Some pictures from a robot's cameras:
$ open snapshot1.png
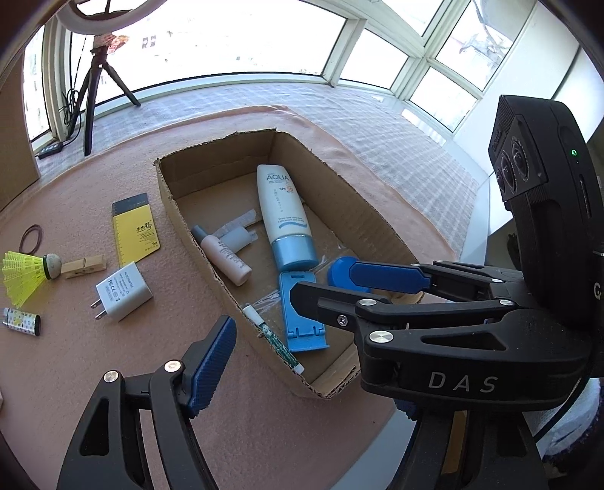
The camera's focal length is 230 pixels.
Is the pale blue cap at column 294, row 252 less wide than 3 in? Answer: yep
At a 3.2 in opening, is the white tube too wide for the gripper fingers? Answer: nope
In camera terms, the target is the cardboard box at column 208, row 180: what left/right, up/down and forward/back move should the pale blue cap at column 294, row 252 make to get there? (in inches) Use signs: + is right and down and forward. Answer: -4.2, -3.5, 1.4
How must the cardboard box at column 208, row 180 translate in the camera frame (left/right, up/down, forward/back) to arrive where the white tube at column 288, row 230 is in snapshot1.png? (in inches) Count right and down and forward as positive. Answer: 3.9, 2.6, -1.1
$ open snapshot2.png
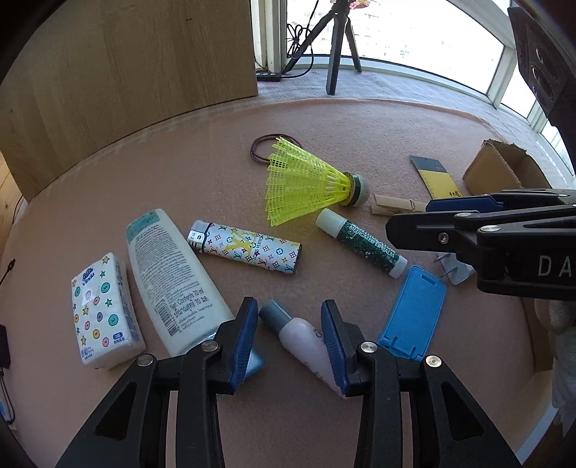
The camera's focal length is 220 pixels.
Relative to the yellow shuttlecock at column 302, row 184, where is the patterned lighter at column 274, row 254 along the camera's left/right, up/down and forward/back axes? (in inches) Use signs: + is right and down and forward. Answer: -0.7, 1.7, 0.5
